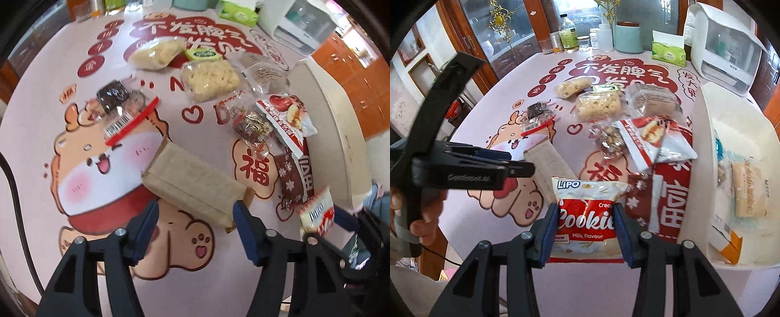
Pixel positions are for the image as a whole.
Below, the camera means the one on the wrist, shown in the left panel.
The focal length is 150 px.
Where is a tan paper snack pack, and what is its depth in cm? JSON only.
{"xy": [192, 185], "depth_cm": 15.3}
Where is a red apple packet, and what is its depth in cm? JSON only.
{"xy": [287, 120], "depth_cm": 16.9}
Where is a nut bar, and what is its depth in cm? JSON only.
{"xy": [251, 124], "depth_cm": 17.4}
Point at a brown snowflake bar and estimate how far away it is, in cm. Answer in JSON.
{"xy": [289, 180], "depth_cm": 18.5}
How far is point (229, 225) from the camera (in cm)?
15.1
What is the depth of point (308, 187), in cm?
20.7
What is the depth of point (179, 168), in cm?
15.5
